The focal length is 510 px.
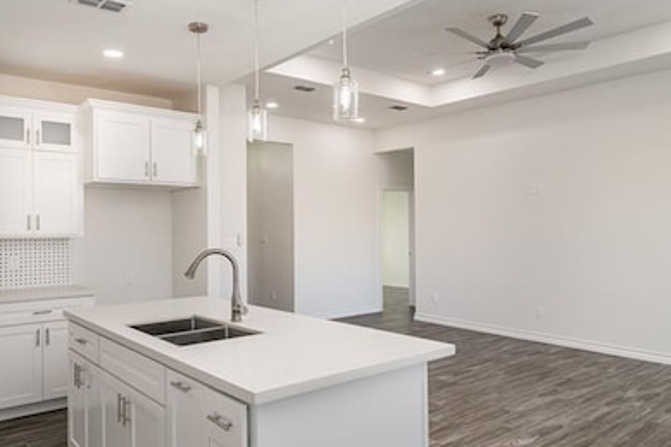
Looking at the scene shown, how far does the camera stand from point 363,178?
8.18 metres

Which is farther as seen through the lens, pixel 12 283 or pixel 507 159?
pixel 507 159

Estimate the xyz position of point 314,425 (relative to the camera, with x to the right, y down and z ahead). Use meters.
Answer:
(-0.07, 0.68, 1.73)

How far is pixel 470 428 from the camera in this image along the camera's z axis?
3.67 m

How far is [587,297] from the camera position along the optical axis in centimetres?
584

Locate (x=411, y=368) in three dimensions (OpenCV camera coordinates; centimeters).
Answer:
(30, 57, 204)

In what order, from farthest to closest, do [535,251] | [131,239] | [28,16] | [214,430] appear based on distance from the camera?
[535,251] > [131,239] > [28,16] > [214,430]

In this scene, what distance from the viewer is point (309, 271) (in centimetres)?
746

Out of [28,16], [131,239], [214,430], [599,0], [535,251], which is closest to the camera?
[214,430]

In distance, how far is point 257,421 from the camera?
1592 millimetres

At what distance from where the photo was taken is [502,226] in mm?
6633

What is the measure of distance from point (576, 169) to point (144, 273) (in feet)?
16.1

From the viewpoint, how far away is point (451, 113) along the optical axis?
23.4ft

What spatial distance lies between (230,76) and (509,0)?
2480mm

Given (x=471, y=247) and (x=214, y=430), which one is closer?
(x=214, y=430)

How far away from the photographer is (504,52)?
14.6 feet

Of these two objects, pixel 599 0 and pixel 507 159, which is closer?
pixel 599 0

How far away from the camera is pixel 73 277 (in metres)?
4.69

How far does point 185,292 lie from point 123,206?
1.07 meters

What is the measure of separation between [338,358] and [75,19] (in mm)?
2937

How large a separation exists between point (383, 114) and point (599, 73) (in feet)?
8.95

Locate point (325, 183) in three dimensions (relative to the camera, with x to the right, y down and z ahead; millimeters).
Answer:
(-162, -591, 7676)

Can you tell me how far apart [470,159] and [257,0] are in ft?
14.7
